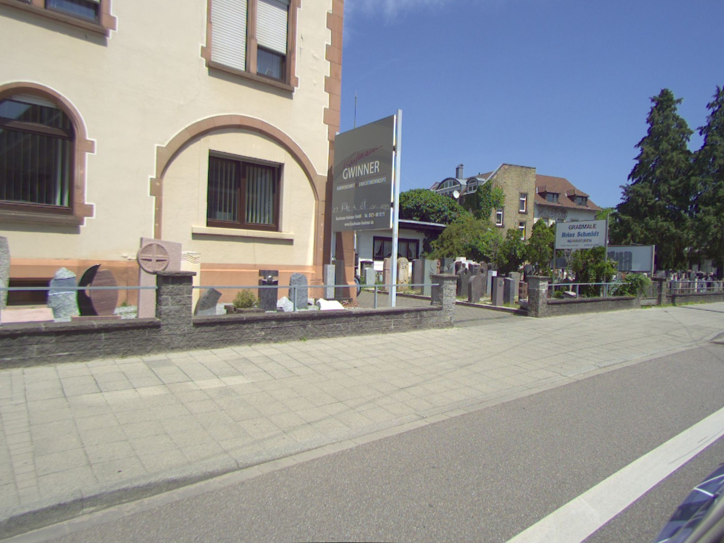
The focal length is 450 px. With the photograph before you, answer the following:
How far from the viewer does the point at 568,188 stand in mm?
56915

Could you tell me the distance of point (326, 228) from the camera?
11.1 m

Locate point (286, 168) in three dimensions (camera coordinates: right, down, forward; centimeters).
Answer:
(-177, -231, 1037)

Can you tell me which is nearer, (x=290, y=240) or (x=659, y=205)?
(x=290, y=240)

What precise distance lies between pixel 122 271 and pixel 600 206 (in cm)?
5744

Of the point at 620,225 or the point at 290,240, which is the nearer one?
the point at 290,240

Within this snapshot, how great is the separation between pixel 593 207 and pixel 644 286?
43111mm

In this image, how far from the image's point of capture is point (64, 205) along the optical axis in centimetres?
774

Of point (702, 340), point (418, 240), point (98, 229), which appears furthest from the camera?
point (418, 240)

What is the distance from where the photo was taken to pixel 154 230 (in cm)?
853

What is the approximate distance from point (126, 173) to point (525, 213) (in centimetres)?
4854

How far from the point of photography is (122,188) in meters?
8.15

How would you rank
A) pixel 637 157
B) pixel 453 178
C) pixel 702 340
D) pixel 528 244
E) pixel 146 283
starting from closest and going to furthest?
pixel 146 283
pixel 702 340
pixel 528 244
pixel 637 157
pixel 453 178

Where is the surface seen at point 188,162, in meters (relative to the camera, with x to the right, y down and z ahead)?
(-3.51, -2.12, 8.95)

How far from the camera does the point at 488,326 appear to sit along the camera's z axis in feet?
32.2

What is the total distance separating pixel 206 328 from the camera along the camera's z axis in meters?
6.20

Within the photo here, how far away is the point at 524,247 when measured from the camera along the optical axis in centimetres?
1972

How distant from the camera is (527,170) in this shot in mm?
50820

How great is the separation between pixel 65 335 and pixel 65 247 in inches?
126

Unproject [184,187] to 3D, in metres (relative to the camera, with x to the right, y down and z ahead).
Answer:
(-3.57, -1.63, 8.92)

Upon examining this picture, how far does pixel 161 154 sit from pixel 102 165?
1077mm

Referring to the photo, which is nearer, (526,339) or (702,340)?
(526,339)

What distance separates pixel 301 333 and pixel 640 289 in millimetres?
13099
